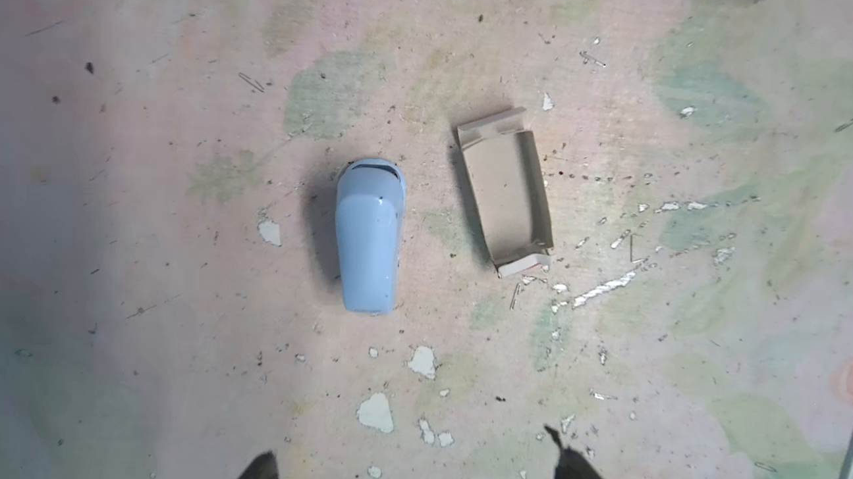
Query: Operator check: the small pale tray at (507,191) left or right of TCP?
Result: right
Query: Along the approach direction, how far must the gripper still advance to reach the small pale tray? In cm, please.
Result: 12.5 centimeters
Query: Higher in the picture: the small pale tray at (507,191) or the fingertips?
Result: the small pale tray at (507,191)
